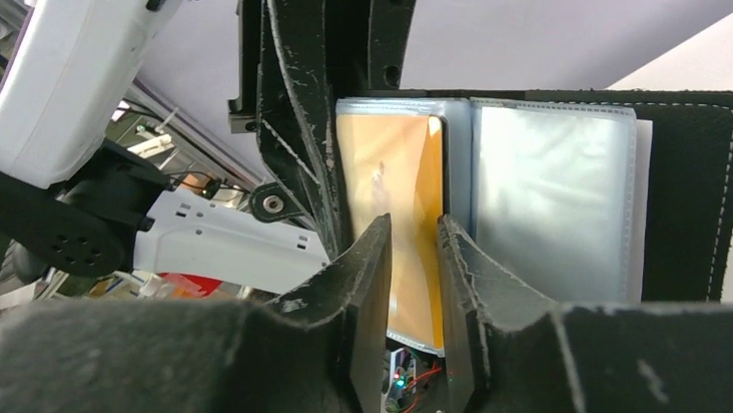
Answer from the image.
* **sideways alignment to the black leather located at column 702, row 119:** right by 7.8 centimetres
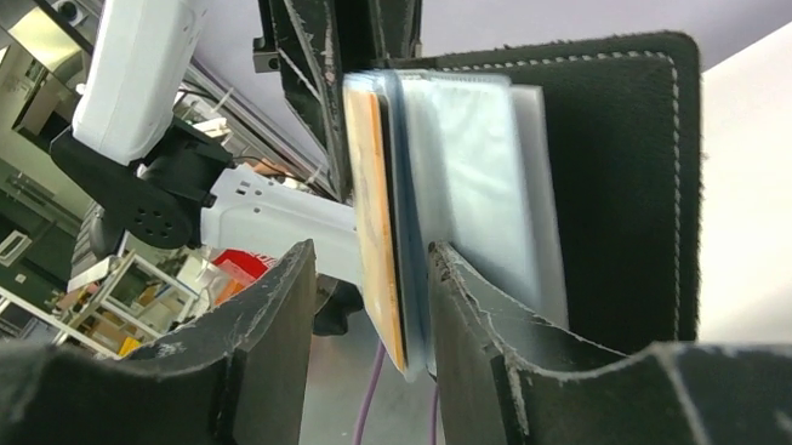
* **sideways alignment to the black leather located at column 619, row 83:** right by 4.7 centimetres
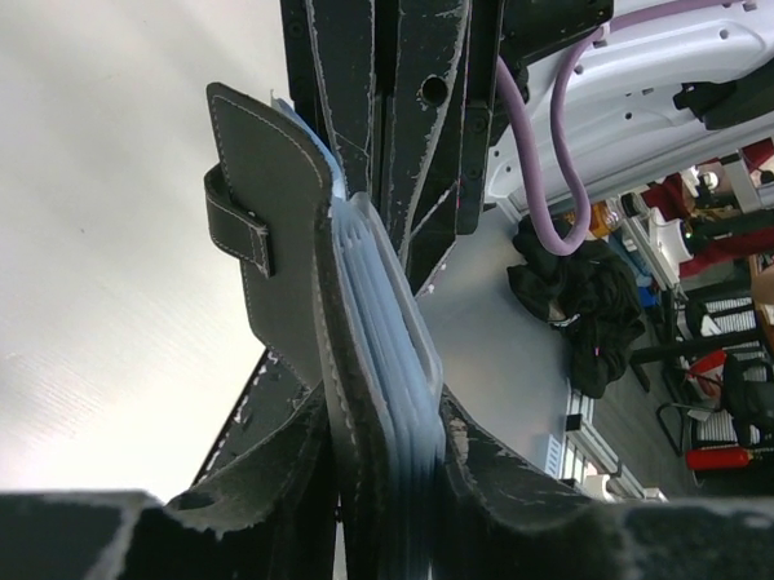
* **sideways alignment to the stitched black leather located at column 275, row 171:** left by 2.6 centimetres
